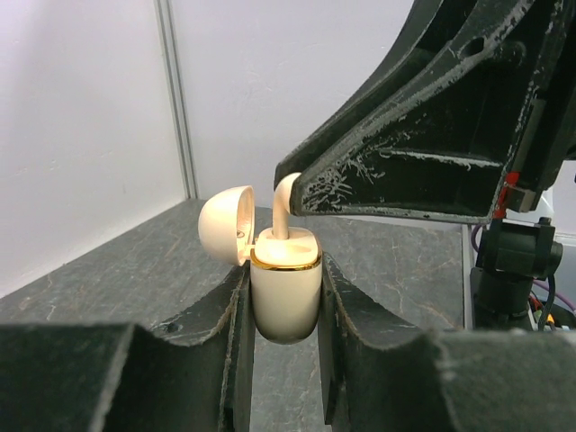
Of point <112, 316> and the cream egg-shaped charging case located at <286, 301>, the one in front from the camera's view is the cream egg-shaped charging case located at <286, 301>.
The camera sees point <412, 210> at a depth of one hundred thirty-six millimetres.
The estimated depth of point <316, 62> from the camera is seven hundred sixty-two millimetres.
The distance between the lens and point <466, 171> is one hundred thirty-five millimetres.
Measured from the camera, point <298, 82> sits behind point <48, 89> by one hundred fifty-six millimetres.
